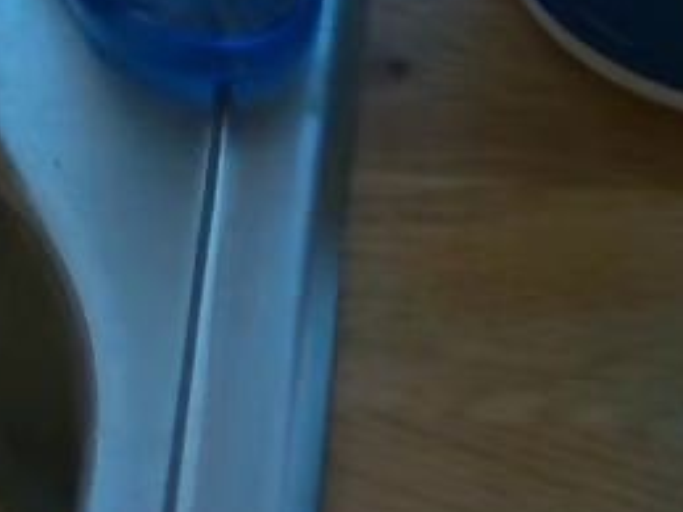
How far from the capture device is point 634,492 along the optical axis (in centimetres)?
30.1

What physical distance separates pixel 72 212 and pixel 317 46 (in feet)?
0.202

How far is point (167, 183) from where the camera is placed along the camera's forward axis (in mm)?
322

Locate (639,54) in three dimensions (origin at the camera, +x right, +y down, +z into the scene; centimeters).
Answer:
(5.8, -3.9, 31.1)

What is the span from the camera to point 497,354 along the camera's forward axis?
0.312 m

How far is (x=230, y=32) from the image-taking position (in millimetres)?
309

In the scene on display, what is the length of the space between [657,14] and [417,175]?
6.0 centimetres

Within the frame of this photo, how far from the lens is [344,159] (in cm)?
32.7

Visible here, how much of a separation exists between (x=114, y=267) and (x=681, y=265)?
11.4 cm

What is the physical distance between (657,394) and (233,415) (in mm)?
83

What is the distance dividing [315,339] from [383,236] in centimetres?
2.7

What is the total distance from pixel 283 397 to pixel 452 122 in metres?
0.070

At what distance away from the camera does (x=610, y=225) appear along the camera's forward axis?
0.322 meters

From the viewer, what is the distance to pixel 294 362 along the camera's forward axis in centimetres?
30.8

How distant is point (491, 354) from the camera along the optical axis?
312 mm

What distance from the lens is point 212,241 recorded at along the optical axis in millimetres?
318

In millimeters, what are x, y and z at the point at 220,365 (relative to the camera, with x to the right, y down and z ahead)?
(-24, 21, 307)

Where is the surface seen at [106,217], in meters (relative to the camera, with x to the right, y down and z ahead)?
(-0.047, -0.008, 0.320)
